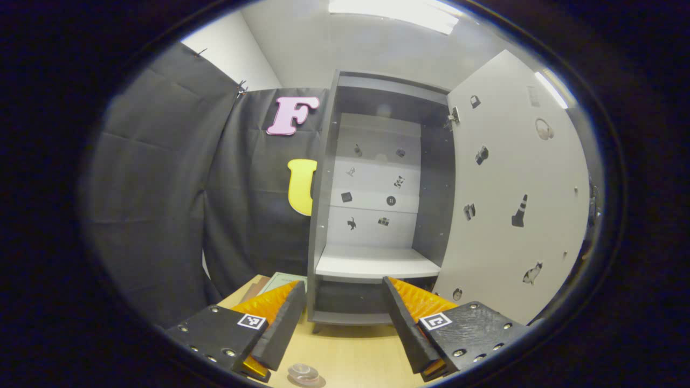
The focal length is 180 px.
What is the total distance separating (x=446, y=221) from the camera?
1.436 ft

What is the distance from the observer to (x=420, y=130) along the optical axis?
0.687 meters

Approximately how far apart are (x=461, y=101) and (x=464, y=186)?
289mm

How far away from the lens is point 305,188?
849 mm

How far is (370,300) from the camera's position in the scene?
0.515m

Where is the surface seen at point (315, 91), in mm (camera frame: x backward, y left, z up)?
(-995, 204, 832)

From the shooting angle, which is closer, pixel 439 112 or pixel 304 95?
pixel 439 112

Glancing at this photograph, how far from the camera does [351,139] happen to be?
0.695 m

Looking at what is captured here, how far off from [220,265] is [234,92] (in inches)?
53.80

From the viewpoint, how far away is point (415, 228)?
66.3 centimetres

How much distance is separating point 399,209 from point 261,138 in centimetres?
88.2

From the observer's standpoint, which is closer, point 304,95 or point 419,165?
point 419,165

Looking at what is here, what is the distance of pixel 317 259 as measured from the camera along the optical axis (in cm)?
42.7

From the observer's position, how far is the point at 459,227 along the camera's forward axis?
35.9 cm

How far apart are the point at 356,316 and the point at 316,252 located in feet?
0.952

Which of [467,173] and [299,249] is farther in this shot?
[299,249]

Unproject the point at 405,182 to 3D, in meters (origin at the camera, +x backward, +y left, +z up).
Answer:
(-0.685, -0.257, 0.064)
